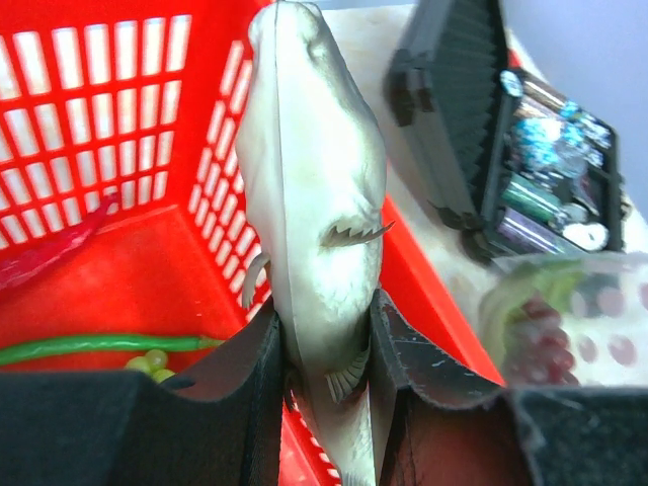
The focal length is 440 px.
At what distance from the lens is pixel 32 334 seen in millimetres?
343

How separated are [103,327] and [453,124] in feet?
1.301

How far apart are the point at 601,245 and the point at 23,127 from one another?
63.0cm

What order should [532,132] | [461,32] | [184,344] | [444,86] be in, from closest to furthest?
[184,344] → [444,86] → [461,32] → [532,132]

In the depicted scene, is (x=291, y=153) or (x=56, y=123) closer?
(x=291, y=153)

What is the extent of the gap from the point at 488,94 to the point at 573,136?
0.139m

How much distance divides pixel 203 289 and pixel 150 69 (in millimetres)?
198

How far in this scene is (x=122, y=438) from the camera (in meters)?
0.035

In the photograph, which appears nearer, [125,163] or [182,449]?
[182,449]

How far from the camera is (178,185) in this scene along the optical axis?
0.392 metres

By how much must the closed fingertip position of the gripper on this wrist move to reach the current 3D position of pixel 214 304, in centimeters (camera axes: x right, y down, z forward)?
(-10.2, 3.6, 25.1)

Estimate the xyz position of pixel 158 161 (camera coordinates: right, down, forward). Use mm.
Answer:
(-134, -66, 355)

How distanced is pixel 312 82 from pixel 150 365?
313 millimetres

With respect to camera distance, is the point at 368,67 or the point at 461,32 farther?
the point at 368,67

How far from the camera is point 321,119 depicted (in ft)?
0.333

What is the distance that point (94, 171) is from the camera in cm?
32.6

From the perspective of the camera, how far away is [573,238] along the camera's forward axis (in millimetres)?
554

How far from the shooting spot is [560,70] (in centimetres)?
80.8

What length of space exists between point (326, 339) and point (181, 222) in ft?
1.093

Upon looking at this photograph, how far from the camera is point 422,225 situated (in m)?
0.532

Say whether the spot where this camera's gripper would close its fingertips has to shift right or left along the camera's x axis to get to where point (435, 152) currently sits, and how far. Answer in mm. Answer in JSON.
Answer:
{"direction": "right", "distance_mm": 104}

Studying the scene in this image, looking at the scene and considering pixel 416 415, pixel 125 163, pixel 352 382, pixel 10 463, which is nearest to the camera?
pixel 10 463

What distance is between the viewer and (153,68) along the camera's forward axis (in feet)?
0.901

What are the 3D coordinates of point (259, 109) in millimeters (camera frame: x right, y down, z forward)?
(-15, -31, 101)

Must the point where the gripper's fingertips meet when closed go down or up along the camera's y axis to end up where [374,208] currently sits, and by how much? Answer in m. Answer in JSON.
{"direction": "up", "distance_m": 0.028}

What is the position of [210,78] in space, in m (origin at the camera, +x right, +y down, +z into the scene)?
(-0.076, -0.110, 0.292)

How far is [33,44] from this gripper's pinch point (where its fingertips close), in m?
0.204
